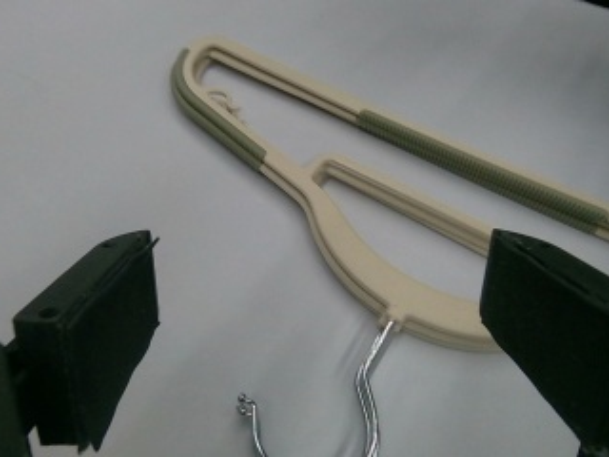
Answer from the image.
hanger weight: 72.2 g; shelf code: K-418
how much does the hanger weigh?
72.2 g
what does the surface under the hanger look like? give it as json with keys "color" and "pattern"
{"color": "light grey", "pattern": "plain"}
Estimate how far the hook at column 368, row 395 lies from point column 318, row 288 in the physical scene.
0.053 m.
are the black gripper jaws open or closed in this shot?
they're open, with a wide gap between them.
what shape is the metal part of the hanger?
a curved hook
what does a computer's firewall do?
it filters network traffic to block connections that aren't allowed.
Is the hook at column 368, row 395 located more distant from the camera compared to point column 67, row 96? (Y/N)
N.
